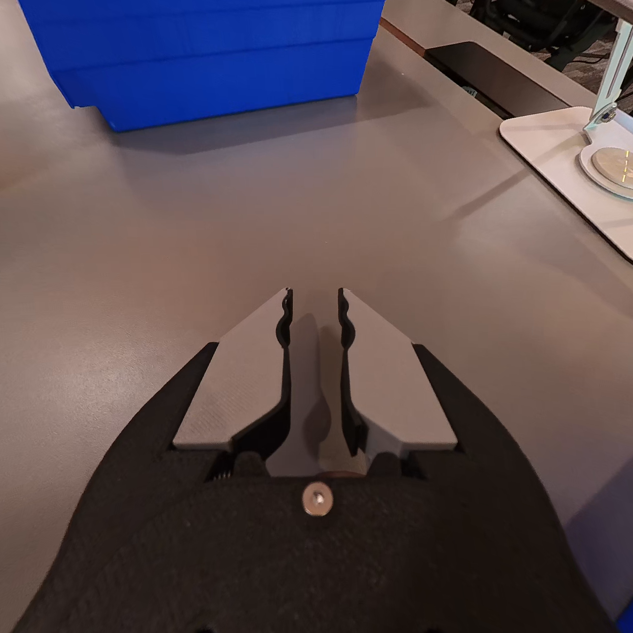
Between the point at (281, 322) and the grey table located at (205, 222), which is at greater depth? The grey table located at (205, 222)
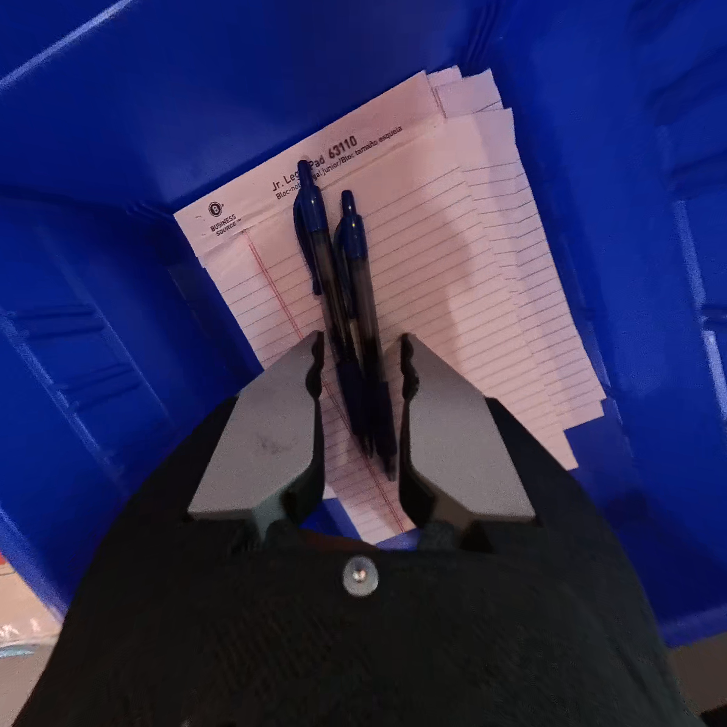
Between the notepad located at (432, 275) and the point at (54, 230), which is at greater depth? The notepad located at (432, 275)
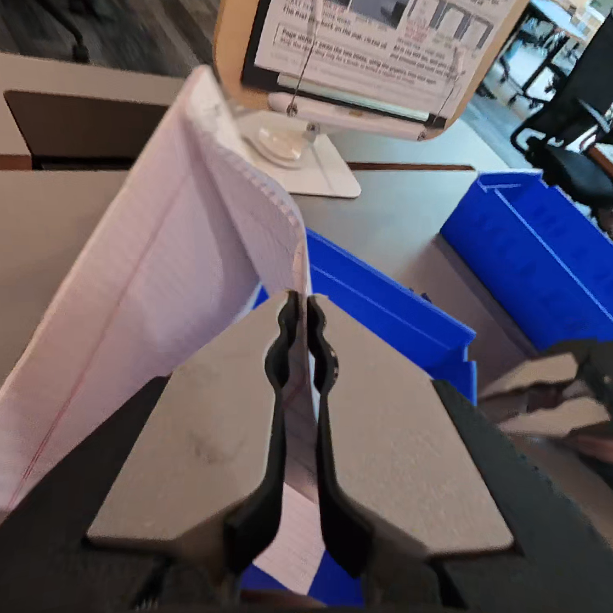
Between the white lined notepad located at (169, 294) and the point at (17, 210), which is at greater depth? The point at (17, 210)
